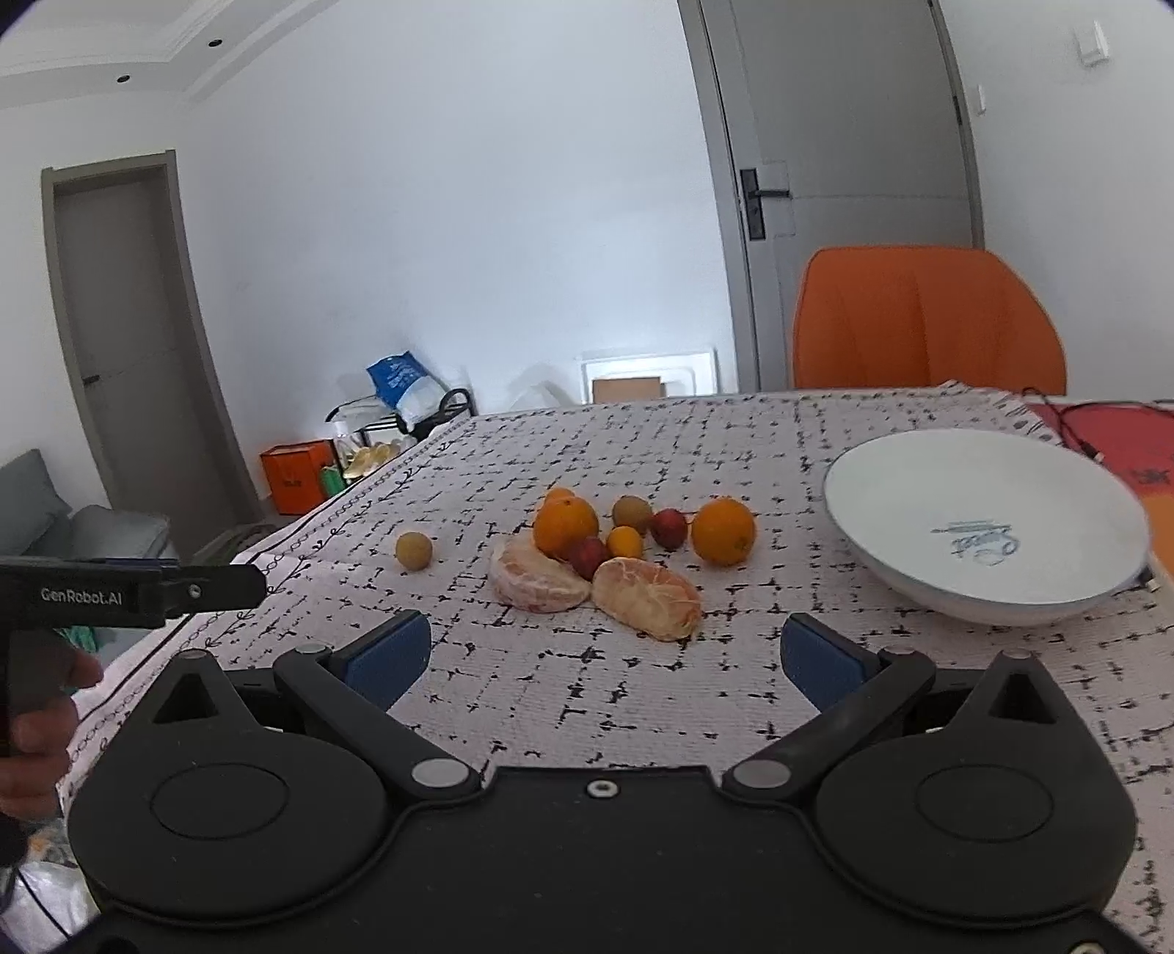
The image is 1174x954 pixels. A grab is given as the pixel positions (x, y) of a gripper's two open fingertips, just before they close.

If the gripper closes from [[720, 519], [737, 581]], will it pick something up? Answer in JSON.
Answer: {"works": true}

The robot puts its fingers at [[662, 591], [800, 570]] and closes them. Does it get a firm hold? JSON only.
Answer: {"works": false, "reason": "misses"}

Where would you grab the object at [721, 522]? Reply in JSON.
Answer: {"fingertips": [[661, 550], [786, 535]]}

